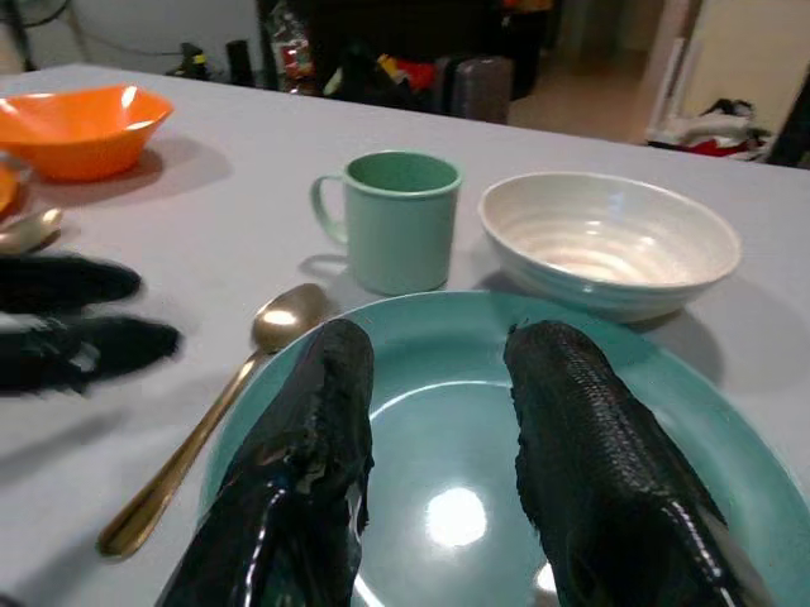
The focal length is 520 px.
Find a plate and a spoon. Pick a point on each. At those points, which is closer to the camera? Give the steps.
Plate: pixel (448, 540), depth ~ 20.2 cm
Spoon: pixel (296, 310), depth ~ 31.0 cm
Compare the depths: 20.2 < 31.0
Closer to the camera: plate
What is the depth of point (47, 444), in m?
0.246
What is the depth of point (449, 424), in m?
0.249
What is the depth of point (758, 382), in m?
0.290
